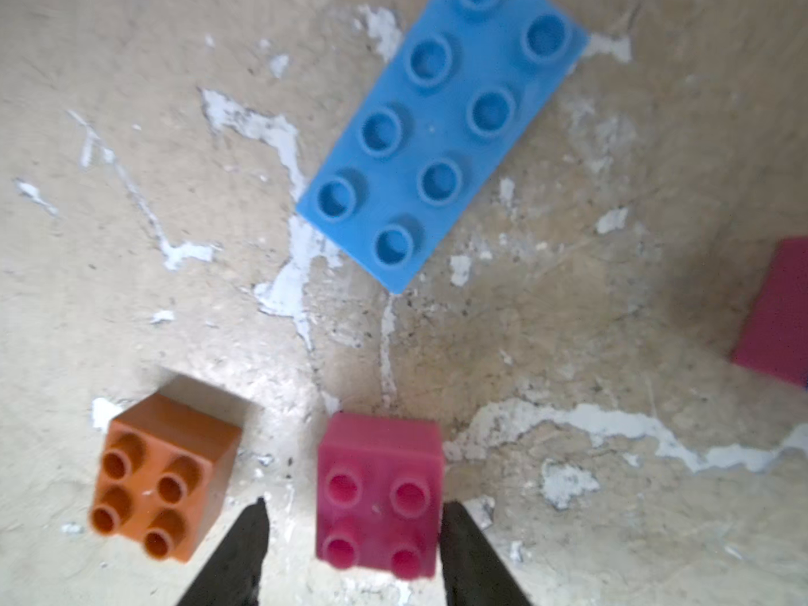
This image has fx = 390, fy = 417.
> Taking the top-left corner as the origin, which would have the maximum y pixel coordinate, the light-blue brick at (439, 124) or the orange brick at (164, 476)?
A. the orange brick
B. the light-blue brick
A
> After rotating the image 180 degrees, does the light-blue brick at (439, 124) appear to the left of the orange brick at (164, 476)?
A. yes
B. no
A
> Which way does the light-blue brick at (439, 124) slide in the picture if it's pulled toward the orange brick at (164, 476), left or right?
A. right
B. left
B
